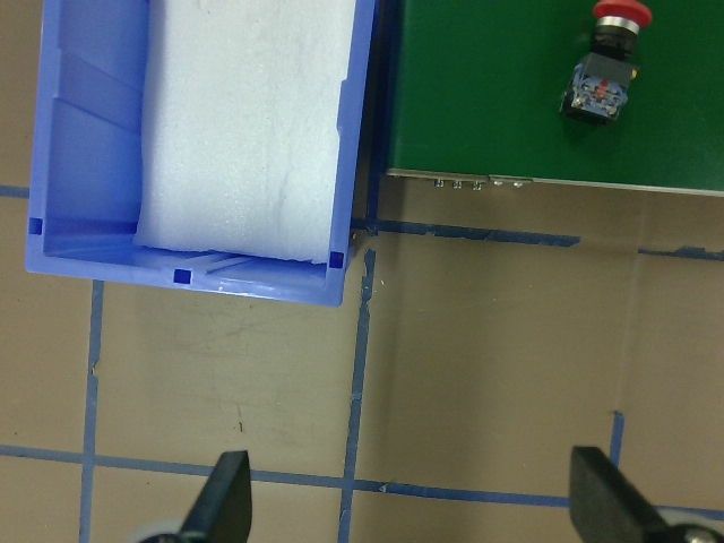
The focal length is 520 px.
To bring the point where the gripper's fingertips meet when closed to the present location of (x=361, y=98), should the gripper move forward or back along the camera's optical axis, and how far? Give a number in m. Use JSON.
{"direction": "forward", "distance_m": 0.158}

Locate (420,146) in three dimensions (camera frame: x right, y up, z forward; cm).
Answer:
(4.0, 9.3, 38.2)

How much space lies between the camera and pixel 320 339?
469 millimetres

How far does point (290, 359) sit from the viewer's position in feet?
1.543

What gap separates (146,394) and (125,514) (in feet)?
0.381

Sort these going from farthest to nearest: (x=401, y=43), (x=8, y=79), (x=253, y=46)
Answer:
(x=8, y=79) → (x=253, y=46) → (x=401, y=43)

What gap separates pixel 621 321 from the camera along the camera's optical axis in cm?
46.8

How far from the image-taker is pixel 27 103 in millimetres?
454

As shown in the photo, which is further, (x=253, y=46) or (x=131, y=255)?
(x=253, y=46)

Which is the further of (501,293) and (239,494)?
(501,293)

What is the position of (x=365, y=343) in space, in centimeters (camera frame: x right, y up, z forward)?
(0.1, -6.2, 46.9)

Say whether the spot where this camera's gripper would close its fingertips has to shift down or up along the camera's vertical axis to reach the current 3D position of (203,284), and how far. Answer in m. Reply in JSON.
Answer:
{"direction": "up", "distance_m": 0.051}

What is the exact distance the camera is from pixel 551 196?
458mm

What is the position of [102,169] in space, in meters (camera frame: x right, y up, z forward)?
(-0.191, 0.076, 0.381)

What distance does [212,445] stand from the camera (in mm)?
477

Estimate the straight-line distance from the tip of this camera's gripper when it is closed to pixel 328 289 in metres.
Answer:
0.177

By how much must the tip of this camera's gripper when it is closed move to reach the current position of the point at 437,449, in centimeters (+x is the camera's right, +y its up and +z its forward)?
(5.3, -10.3, 31.7)

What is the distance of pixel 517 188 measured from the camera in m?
0.457

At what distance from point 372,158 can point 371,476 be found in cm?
28.6

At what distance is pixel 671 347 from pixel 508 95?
10.83 inches

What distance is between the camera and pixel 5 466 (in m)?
0.479

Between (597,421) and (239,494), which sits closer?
(239,494)

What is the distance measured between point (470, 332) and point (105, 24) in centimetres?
37.1

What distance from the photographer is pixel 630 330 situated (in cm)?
46.9

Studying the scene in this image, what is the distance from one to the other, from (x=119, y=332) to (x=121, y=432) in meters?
0.093

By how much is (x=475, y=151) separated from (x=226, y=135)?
19.8 cm

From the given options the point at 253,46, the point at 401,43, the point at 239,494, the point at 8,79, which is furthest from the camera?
the point at 8,79
